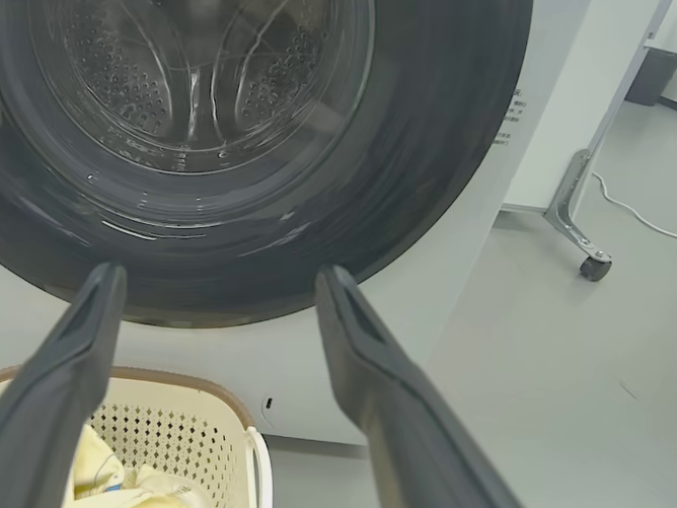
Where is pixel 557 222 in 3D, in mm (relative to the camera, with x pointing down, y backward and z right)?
(-77, -1292, 493)

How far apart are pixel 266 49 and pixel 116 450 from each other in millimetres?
447

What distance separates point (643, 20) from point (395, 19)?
3.230 ft

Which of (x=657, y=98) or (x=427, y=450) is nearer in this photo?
(x=427, y=450)

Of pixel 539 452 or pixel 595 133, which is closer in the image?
pixel 539 452

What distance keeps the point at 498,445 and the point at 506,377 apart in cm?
15.1

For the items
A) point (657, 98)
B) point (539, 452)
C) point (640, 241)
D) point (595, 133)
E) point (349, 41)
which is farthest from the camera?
point (657, 98)

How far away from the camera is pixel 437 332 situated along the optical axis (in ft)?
1.800

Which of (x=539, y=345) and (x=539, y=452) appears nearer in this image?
(x=539, y=452)

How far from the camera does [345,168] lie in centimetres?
41.3

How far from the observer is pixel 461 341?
0.927m

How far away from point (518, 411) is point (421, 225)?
20.09 inches

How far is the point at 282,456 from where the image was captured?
2.067ft

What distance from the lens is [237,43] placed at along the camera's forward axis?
394mm

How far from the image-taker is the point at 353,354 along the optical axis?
9.0 centimetres

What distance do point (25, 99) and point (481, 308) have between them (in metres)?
0.873

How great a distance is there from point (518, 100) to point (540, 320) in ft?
2.331

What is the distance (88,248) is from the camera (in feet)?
1.316

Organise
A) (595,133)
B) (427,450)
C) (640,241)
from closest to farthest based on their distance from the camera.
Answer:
(427,450) → (595,133) → (640,241)

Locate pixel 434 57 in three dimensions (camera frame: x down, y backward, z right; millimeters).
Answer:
(-137, -360, 66)

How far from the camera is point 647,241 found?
4.838 feet

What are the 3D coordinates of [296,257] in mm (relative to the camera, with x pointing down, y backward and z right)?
(3, -430, -36)

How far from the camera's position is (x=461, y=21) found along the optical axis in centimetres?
34.3
